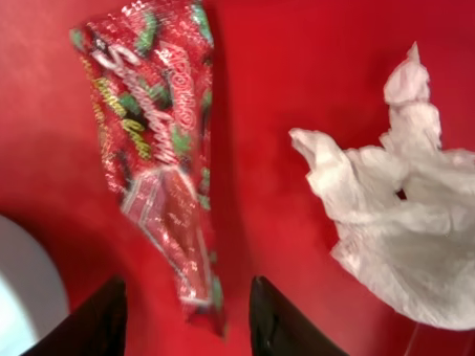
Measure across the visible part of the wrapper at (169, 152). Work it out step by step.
Physical span ≈ 13.2 cm
Edges: (132, 3), (212, 321)
Span in the image = √((212 − 132)² + (321 − 3)²) = 328 px
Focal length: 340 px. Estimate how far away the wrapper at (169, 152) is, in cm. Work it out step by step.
Depth = focal length × physical span ÷ span in the image = 340 × 13.2 ÷ 328 = 13.7 cm
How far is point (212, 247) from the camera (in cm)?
13.8
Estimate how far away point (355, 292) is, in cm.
14.7
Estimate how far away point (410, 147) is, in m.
0.126
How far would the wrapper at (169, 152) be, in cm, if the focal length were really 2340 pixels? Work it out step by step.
Depth = focal length × physical span ÷ span in the image = 2340 × 13.2 ÷ 328 = 94.2 cm
